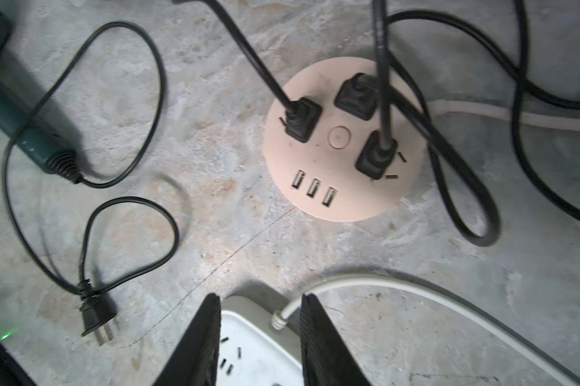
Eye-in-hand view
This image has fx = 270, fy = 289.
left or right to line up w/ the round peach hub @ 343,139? right
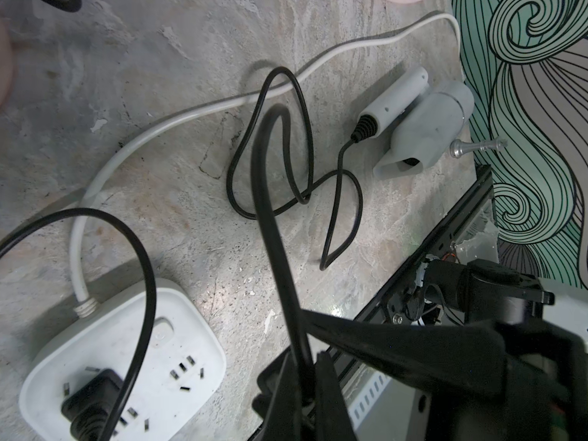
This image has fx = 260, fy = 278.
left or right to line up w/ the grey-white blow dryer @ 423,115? right
